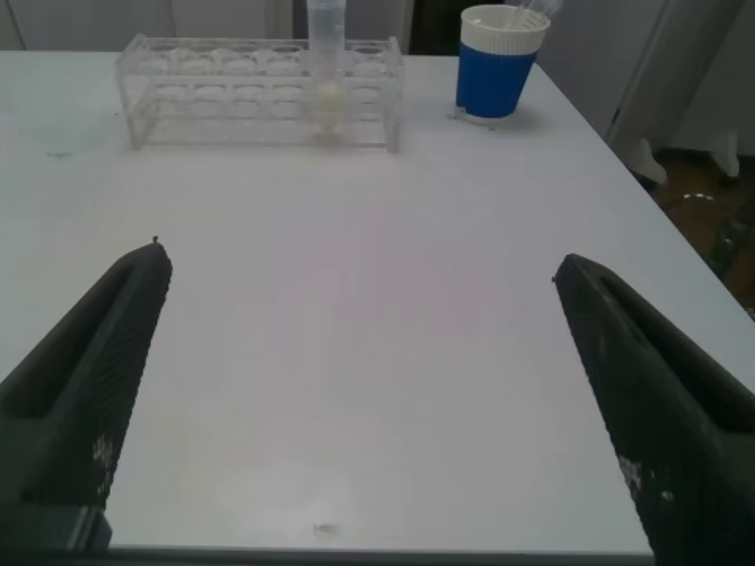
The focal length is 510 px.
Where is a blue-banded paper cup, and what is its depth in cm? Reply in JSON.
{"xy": [500, 46], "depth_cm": 44.1}
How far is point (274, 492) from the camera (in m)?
0.226
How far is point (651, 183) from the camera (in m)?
1.652
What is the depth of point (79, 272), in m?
0.333
